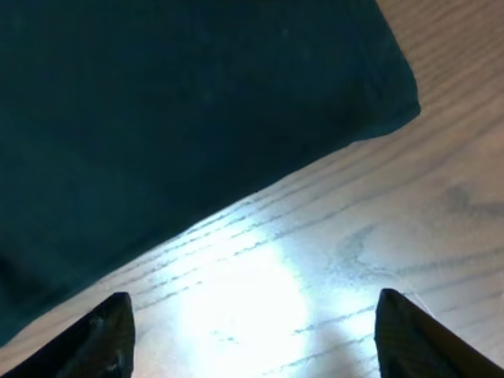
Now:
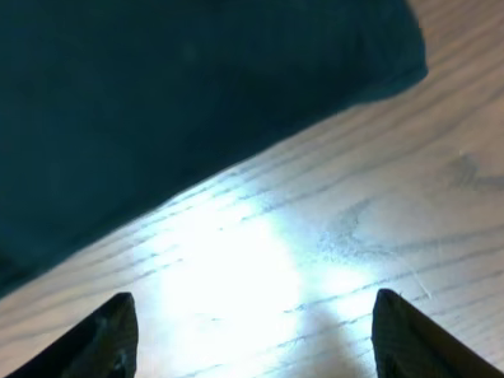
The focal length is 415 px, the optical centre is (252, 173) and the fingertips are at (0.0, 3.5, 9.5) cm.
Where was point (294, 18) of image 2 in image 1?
[300, 65]
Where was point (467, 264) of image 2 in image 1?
[467, 285]
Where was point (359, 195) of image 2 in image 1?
[363, 221]
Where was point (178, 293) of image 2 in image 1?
[197, 314]
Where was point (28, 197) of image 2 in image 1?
[61, 226]
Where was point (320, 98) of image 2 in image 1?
[324, 134]
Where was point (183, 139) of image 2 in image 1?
[202, 172]
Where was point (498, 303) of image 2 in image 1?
[498, 323]
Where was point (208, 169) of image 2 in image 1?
[224, 199]
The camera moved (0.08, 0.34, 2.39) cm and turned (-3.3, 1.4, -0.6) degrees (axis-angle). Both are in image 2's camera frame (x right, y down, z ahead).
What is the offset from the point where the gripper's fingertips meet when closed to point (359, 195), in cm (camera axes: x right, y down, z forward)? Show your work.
Match in image 1: (363, 221)
Lens distortion: small
Corrected for the turn = (363, 221) rotated by (3.3, -1.4, 0.6) degrees = (351, 198)
Parallax in x = 351 - 359 = -8 px, too small to triangulate
Depth ≈ 23.0 cm
Right of the camera = (x - centre x) × depth / focal length = (359 - 252) × 23.0 / 415 = 5.9 cm
Down from the camera = (y - centre y) × depth / focal length = (195 - 173) × 23.0 / 415 = 1.2 cm
From the fingertips = (right, down, depth) - fingertips = (5.9, 1.2, 23.0) - (0.0, 3.5, 9.5) = (5.9, -2.3, 13.5) cm
Would closing now pinch that exact spot? no
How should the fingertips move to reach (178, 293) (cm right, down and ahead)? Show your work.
Match in image 1: (197, 314)
Lens distortion: small
Corrected for the turn = (197, 314) rotated by (3.3, -1.4, 0.6) degrees = (186, 288)
Parallax in x = 186 - 178 = 8 px, too small to triangulate
Depth ≈ 24.8 cm
Right of the camera = (x - centre x) × depth / focal length = (178 - 252) × 24.8 / 415 = -4.4 cm
Down from the camera = (y - centre y) × depth / focal length = (293 - 173) × 24.8 / 415 = 7.2 cm
From the fingertips = (right, down, depth) - fingertips = (-4.4, 7.2, 24.8) - (0.0, 3.5, 9.5) = (-4.4, 3.7, 15.3) cm
Would closing now pinch that exact spot? no
